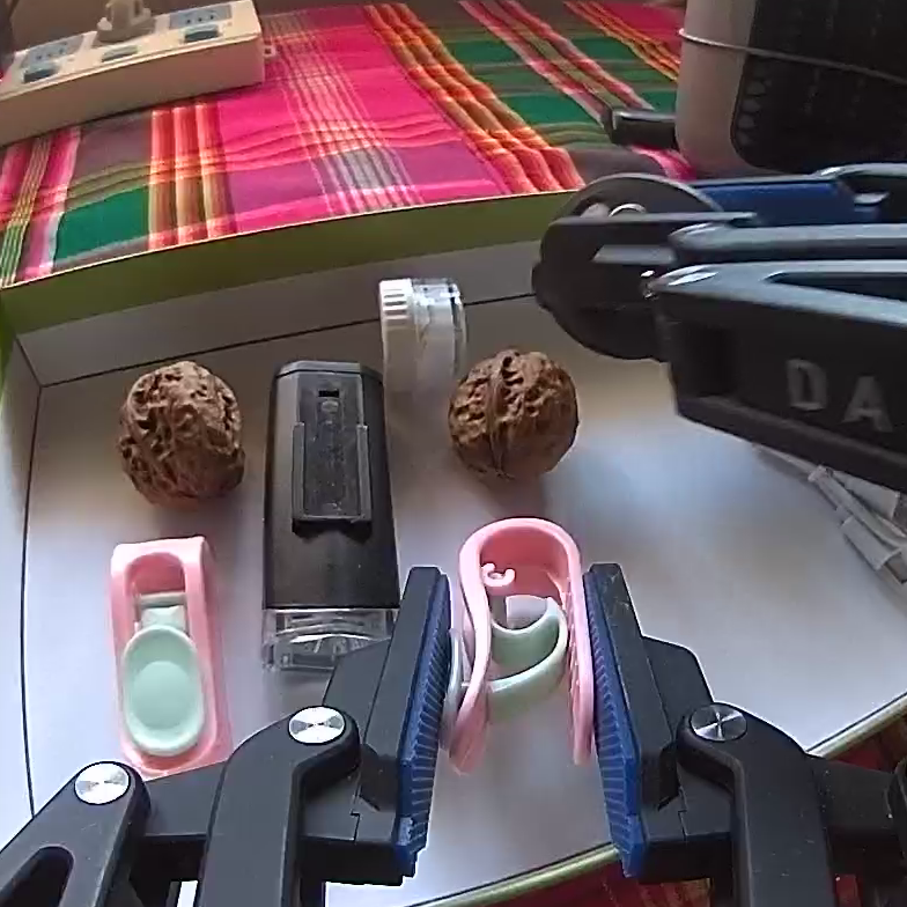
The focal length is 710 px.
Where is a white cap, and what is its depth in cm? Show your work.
Position in the image: (420, 325)
Edge pixels: (419, 280), (428, 400)
Apparent span = sqrt((428 - 419)^2 + (400 - 280)^2) = 120 px
True span: about 2.8 cm
Distance from the camera = focal length * true span / apparent span = 710 * 2.8 / 120 = 16.6 cm
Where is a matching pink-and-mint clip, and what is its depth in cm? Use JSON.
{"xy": [163, 648], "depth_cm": 10.4}
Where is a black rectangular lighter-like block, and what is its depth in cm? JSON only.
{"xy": [326, 498], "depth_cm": 12.9}
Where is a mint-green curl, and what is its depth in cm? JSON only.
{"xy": [517, 639], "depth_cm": 10.8}
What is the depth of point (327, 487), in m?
0.131
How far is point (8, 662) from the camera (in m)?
0.111
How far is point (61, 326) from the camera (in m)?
0.152
